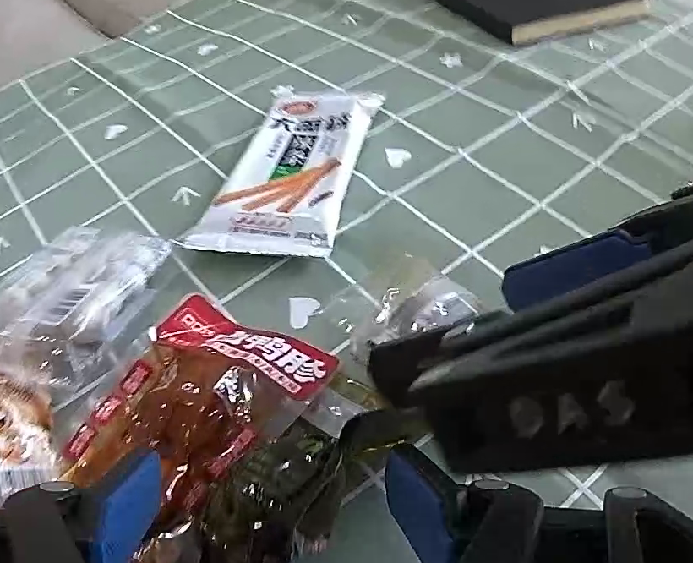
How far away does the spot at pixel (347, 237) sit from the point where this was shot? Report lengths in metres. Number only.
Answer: 0.276
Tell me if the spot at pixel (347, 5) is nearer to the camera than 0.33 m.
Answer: No.
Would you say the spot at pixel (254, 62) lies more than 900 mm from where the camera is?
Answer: No.
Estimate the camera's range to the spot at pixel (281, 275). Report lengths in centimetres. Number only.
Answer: 26.3
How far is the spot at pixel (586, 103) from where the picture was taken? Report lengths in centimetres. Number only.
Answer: 33.4
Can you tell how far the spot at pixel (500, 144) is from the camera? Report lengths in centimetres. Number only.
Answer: 31.4
